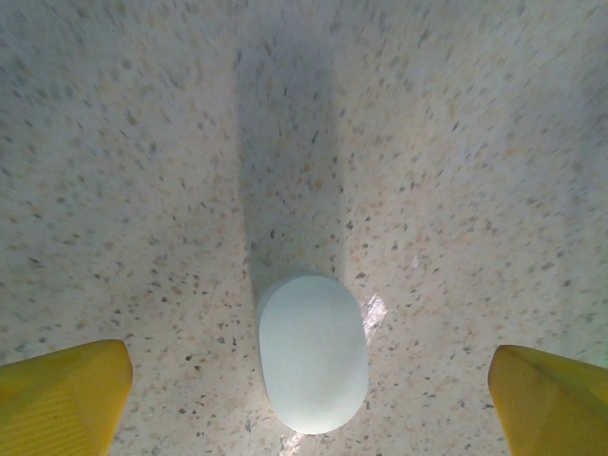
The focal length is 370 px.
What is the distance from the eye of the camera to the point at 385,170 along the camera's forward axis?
169 millimetres

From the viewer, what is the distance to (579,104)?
0.20m

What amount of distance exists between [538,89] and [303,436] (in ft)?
0.67

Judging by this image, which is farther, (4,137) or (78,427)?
(4,137)

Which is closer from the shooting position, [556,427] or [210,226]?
[556,427]

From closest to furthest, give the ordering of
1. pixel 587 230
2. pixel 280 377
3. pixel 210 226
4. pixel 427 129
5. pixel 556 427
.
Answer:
1. pixel 556 427
2. pixel 280 377
3. pixel 210 226
4. pixel 427 129
5. pixel 587 230

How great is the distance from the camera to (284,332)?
131mm

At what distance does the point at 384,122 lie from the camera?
0.17 m

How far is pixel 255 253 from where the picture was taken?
0.15 m

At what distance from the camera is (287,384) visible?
13.1cm

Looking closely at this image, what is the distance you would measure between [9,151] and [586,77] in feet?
0.89

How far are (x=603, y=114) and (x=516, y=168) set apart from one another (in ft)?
0.21

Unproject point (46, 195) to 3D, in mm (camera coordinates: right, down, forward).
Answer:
(-97, -12, 137)

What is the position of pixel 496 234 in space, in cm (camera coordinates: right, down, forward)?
(9.5, 0.3, 18.2)

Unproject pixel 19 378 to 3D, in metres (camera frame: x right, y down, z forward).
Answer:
(-0.053, 0.028, 0.068)

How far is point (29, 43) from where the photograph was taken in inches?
5.40

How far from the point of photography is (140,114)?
0.477 feet

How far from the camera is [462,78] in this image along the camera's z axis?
0.18 meters

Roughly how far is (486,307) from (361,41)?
0.458 ft

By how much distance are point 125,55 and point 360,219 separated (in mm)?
117

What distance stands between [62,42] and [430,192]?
0.541ft

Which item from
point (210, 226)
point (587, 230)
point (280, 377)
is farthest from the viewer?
point (587, 230)

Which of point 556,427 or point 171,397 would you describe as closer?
point 556,427
